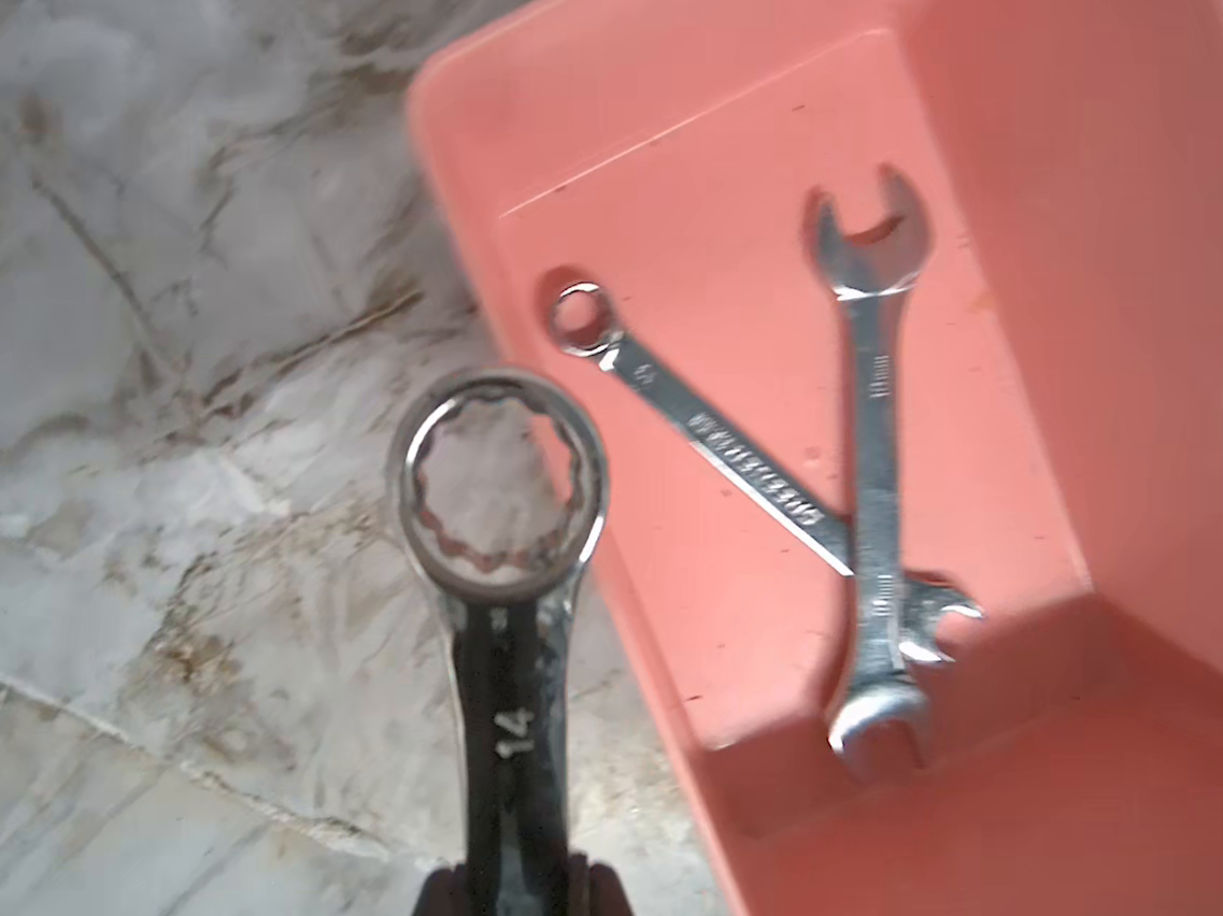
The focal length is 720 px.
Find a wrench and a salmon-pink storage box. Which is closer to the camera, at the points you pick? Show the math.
Wrench: pixel (601, 341), depth ≈ 22.3 cm
Salmon-pink storage box: pixel (953, 9), depth ≈ 19.6 cm
Comparison: 19.6 < 22.3
Answer: salmon-pink storage box
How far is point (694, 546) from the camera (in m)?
0.23
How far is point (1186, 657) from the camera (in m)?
0.20
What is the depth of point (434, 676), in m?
0.24
